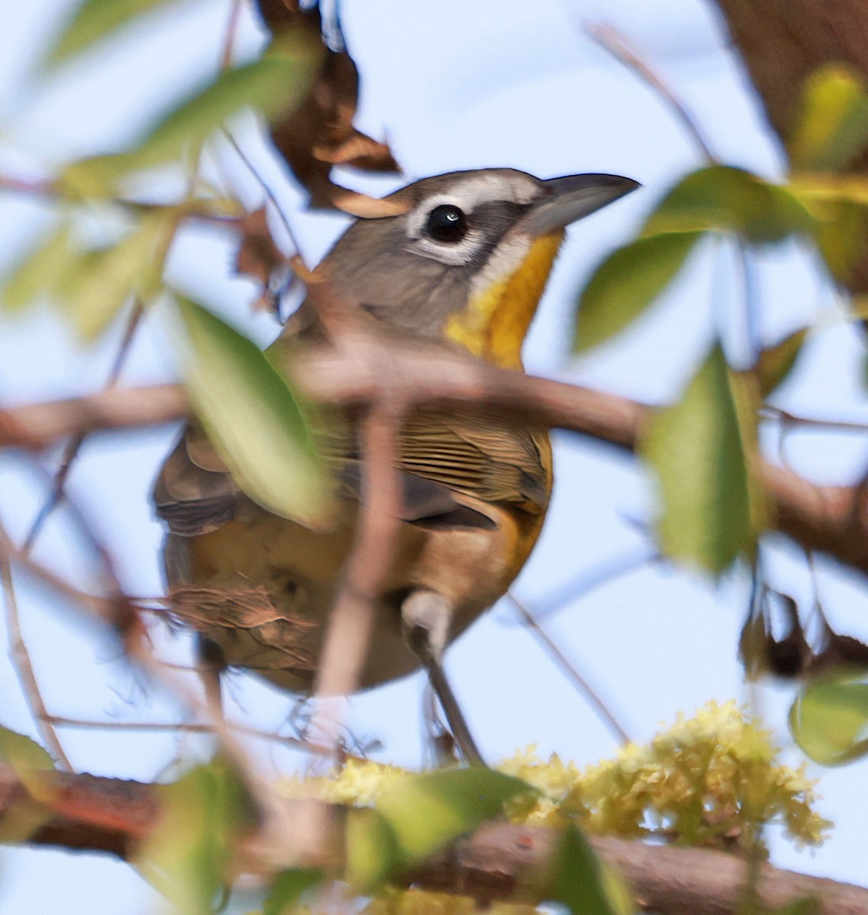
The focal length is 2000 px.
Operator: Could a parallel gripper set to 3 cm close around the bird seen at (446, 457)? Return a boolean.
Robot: false
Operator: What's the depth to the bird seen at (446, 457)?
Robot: 262 mm
